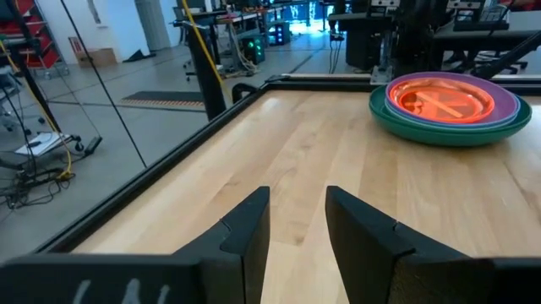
Question: How much farther off is the spot at (267, 67) than the spot at (159, 154), in inches?
Answer: 99.3 in

Question: At what distance from the camera does the spot at (47, 213) appear, in inches?
Answer: 74.0 in

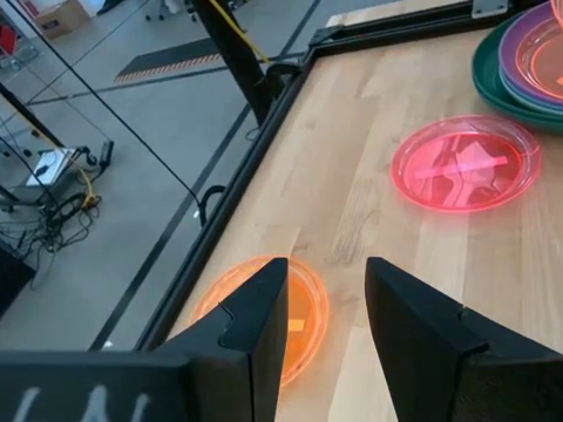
Question: How much farther off is the spot at (197, 137) than the spot at (441, 381), in inches?
Answer: 100.5 in

Question: At what distance from the camera does the spot at (88, 292) appear, in inches?
Answer: 79.4 in

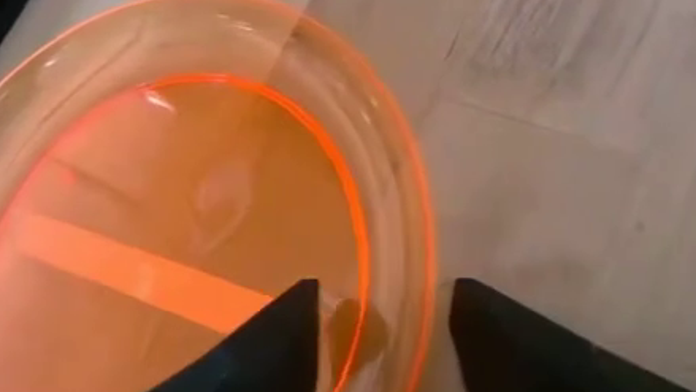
Question: How much farther off is the spot at (59, 161) than the spot at (167, 302), in inches?
Answer: 1.0 in

Question: At what distance from the camera does the spot at (569, 197) appear, in inches?
Answer: 4.3 in

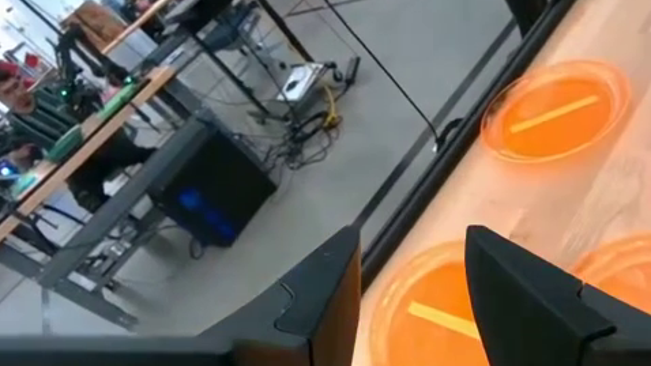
Question: At what distance from the camera does the spot at (529, 327) appear, in inches?
Answer: 2.8 in

